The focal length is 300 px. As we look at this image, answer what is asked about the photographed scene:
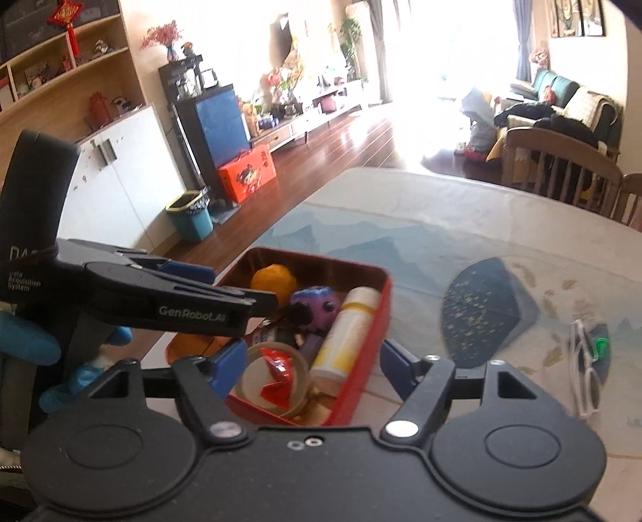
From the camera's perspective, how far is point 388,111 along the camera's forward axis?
150.86 inches

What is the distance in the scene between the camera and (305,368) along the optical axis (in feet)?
0.858

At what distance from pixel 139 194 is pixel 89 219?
1.222ft

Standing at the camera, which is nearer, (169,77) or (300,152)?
(169,77)

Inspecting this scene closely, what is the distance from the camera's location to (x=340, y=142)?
3033mm

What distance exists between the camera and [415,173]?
0.583 meters

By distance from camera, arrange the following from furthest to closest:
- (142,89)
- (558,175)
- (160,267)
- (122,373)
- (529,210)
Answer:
1. (142,89)
2. (558,175)
3. (529,210)
4. (160,267)
5. (122,373)

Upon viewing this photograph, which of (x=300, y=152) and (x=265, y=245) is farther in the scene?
(x=300, y=152)

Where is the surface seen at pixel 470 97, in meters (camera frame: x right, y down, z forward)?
(1.223, -1.390, 1.818)

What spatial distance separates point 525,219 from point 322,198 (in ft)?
1.259

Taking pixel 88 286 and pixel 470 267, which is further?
pixel 470 267

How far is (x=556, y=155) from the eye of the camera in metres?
0.684

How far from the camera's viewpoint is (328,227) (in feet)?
1.602

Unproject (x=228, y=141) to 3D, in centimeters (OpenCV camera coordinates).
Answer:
(-67.4, -103.2, 209.6)

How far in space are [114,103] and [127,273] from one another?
2.229 meters

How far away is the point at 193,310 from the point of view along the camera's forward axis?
137 millimetres

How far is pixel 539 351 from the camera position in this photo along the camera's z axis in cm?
25.6

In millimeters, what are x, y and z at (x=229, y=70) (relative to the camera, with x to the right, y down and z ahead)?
(-791, -1882, 2219)

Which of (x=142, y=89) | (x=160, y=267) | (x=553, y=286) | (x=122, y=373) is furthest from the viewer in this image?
(x=142, y=89)

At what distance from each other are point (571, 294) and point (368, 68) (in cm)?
461.8

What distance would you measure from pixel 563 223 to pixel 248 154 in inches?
87.08

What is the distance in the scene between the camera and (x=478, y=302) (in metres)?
0.325

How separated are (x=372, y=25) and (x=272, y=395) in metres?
4.941
